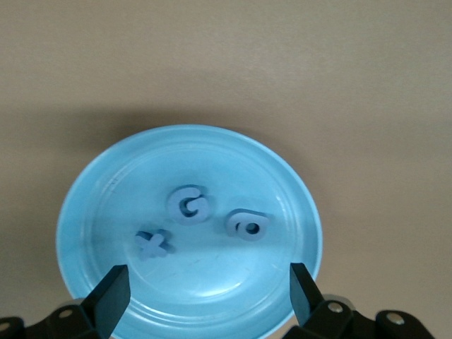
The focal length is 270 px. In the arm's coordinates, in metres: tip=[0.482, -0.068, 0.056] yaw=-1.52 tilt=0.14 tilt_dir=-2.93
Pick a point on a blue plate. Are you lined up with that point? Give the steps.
Blue plate: at (106, 198)
Going straight down, the gripper lands at: (211, 226)
Error right in the image: about -0.078 m
Error up in the image: about 0.028 m
Image right, in the arm's axes = (cos(yaw), sin(yaw)) = (cos(-1.52), sin(-1.52)) = (0.051, -0.999)
Image up, in the arm's axes = (-sin(yaw), cos(yaw)) = (0.999, 0.051)
Move = error right * image right + error up * image up = -0.078 * (0.051, -0.999) + 0.028 * (0.999, 0.051) = (0.024, 0.079) m
Target = tip + move = (0.482, -0.068) + (0.024, 0.079) = (0.506, 0.011) m
Length of the move = sqrt(0.024^2 + 0.079^2) = 0.083 m
Lined up (within 0.02 m)? 0.083 >= 0.02, so no
